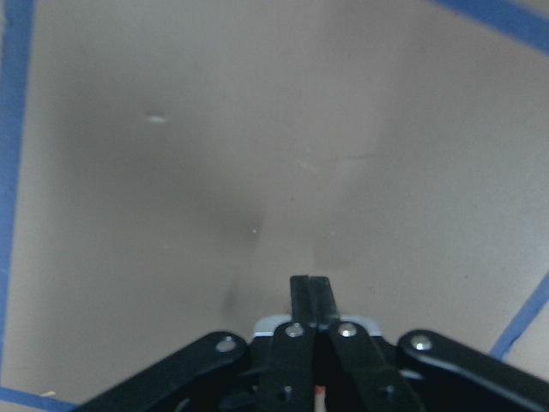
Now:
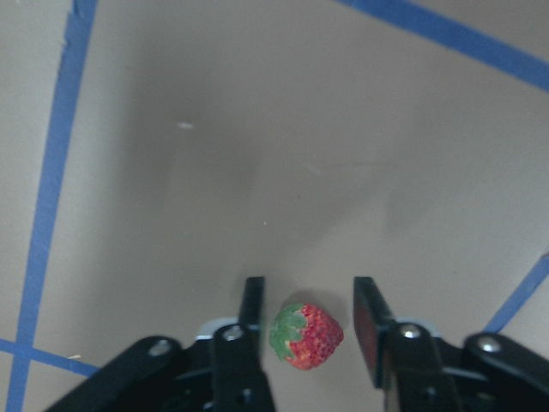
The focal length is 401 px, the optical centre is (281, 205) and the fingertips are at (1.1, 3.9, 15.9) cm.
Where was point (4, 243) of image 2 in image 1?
out of view
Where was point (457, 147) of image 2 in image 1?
[468, 133]
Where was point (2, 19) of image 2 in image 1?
out of view
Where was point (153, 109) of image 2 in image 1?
[117, 100]
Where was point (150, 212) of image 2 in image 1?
[122, 225]
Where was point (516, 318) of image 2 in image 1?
[534, 325]
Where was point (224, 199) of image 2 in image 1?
[207, 205]
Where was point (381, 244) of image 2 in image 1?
[387, 248]
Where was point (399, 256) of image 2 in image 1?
[407, 261]
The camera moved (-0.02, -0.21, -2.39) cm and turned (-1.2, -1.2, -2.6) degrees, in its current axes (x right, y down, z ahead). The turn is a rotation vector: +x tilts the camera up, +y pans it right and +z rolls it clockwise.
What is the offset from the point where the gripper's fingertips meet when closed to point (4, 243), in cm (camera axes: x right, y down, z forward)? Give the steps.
In image 1: out of view, so can't triangulate
Estimated depth ≈ 19.8 cm
Right of the camera = (x − centre x) × depth ÷ focal length = (4 − 281) × 19.8 ÷ 401 = -13.7 cm
Down from the camera = (y − centre y) × depth ÷ focal length = (243 − 205) × 19.8 ÷ 401 = 1.9 cm
From the fingertips = (right, down, depth) − fingertips = (-13.7, 1.9, 19.8) − (1.1, 3.9, 15.9) = (-14.8, -2.0, 3.9) cm
Would the fingertips close on that exact spot? no
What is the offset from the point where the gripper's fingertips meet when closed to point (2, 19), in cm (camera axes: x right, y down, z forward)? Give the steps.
In image 1: out of view, so can't triangulate
Estimated depth ≈ 15.5 cm
Right of the camera = (x − centre x) × depth ÷ focal length = (2 − 281) × 15.5 ÷ 401 = -10.8 cm
Down from the camera = (y − centre y) × depth ÷ focal length = (19 − 205) × 15.5 ÷ 401 = -7.2 cm
From the fingertips = (right, down, depth) − fingertips = (-10.8, -7.2, 15.5) − (1.1, 3.9, 15.9) = (-11.9, -11.1, -0.4) cm
Would the fingertips close on that exact spot? no
